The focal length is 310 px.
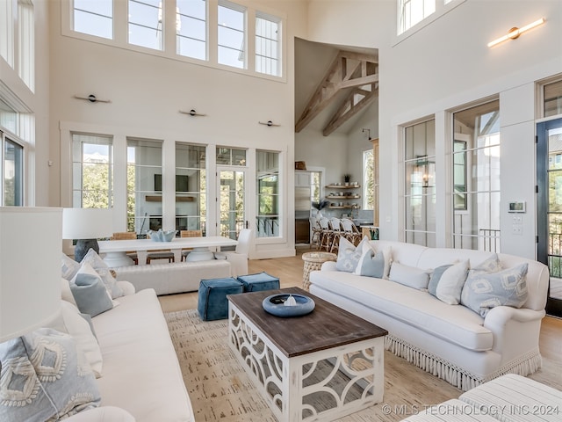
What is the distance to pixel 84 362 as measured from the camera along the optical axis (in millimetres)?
1156

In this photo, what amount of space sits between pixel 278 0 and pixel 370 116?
4351 mm

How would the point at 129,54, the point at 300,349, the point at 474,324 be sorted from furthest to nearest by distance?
the point at 129,54 → the point at 474,324 → the point at 300,349

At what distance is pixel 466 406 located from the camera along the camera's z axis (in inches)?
50.0

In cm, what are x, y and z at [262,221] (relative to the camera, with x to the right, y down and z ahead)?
(-44, 27, 746)

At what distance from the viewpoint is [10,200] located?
13.0 ft

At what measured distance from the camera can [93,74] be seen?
577cm

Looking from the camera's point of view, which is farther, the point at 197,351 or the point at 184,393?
the point at 197,351

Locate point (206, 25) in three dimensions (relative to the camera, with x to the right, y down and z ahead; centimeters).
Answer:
(-163, -408, 674)

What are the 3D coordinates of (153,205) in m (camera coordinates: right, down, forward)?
(-2.64, -0.12, 6.35)

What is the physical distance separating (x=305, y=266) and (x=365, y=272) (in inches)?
46.4

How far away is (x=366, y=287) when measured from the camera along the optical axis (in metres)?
2.93

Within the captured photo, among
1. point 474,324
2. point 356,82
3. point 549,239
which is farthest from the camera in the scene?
point 356,82

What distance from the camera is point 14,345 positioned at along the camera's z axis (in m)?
0.96

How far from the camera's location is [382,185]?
566 centimetres

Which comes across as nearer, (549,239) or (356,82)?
(549,239)

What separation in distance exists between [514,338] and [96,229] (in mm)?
3468

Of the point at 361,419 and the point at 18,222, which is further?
the point at 361,419

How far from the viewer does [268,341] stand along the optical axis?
6.26ft

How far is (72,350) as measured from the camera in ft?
3.68

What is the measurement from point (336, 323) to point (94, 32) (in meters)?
6.81

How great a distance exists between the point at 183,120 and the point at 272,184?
97.4 inches

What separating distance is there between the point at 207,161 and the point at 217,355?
497 centimetres
